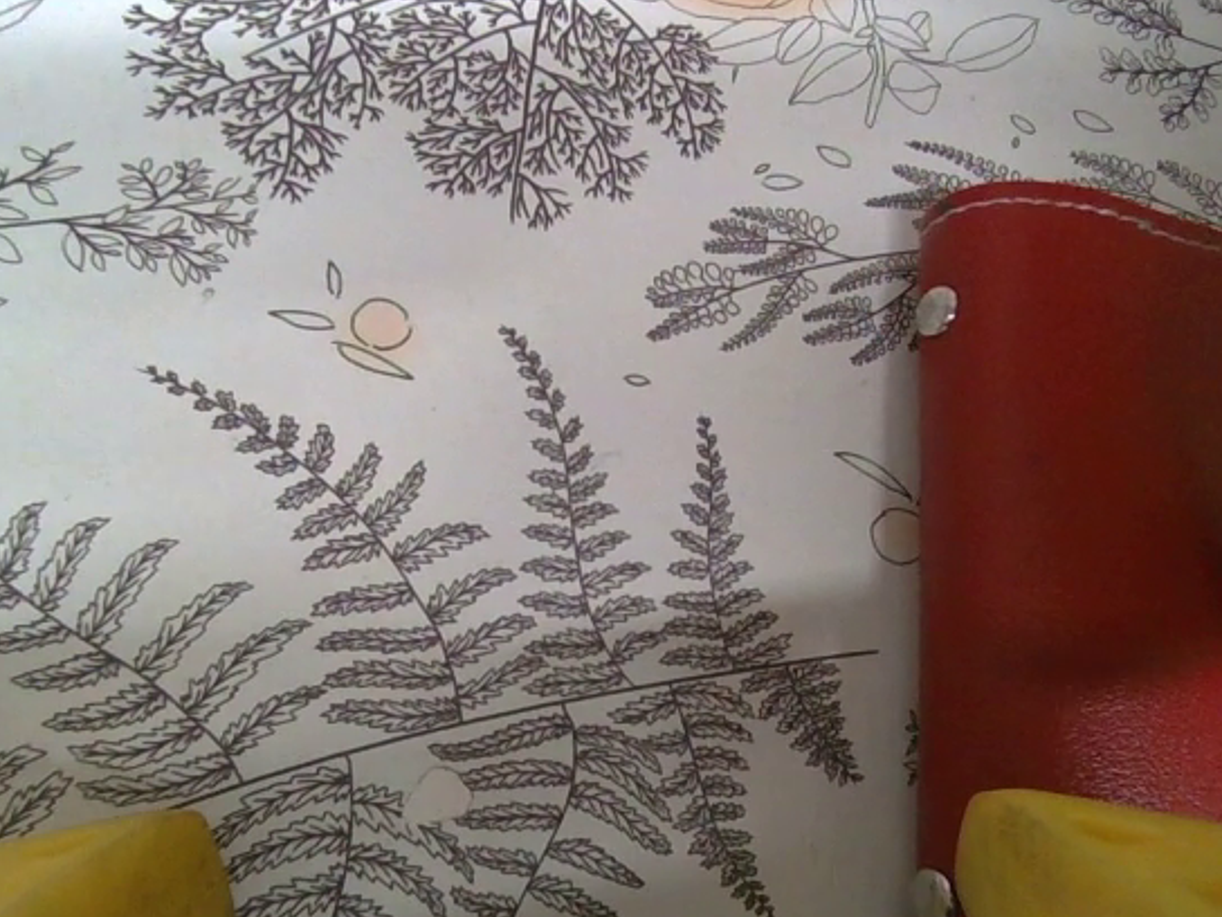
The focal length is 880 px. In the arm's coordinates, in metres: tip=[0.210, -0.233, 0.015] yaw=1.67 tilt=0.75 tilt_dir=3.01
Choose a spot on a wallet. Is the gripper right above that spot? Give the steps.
Wallet: at (1117, 529)
Going straight down, the gripper lands at: (598, 822)
Error right in the picture ≈ 0.059 m
Error up in the picture ≈ 0.032 m
Picture right, in the arm's axes = (cos(yaw), sin(yaw)) = (cos(1.67), sin(1.67)) = (-0.099, 0.995)
Picture up, in the arm's axes = (-sin(yaw), cos(yaw)) = (-0.995, -0.099)
Move = error right * picture right + error up * picture up = 0.059 * (-0.099, 0.995) + 0.032 * (-0.995, -0.099) = (-0.038, 0.056) m
Target = tip + move = (0.210, -0.233) + (-0.038, 0.056) = (0.172, -0.177) m
Length of the move = sqrt((-0.038)^2 + 0.056^2) = 0.068 m
Lined up (within 0.02 m)? 0.068 >= 0.02, so no
